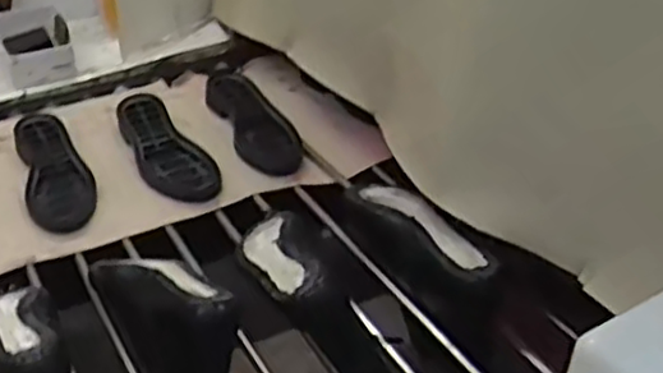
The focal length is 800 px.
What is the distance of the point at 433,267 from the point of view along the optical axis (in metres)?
0.831

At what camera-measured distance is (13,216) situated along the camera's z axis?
944 mm

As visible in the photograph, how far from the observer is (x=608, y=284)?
0.747 m

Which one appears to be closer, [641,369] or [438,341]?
[641,369]

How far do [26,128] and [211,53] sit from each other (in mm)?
365

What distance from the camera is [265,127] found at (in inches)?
44.20

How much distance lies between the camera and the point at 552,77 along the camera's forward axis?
0.774 metres

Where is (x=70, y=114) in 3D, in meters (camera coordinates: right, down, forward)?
(-0.393, -0.109, 1.156)

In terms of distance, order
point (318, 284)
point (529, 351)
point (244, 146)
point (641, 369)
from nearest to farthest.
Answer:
1. point (641, 369)
2. point (318, 284)
3. point (529, 351)
4. point (244, 146)

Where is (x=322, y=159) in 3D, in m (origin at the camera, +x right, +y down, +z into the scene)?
(-0.016, -0.037, 1.081)

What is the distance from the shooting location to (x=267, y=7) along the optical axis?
1190mm

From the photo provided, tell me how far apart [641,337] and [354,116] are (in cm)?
64.7

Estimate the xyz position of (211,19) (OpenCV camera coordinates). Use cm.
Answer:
(-20.9, -28.9, 136.3)

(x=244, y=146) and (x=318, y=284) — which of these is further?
(x=244, y=146)

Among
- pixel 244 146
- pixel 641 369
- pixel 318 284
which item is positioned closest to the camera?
pixel 641 369

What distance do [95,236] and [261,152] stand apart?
263 mm

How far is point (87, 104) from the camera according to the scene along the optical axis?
3.901 feet

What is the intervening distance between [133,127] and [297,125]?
230mm

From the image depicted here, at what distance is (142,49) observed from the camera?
4.322 ft

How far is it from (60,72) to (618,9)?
0.807 m

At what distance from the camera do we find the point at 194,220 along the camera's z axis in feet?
3.136

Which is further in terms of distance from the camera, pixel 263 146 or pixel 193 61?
pixel 193 61

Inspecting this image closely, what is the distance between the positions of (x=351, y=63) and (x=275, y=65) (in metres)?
0.271
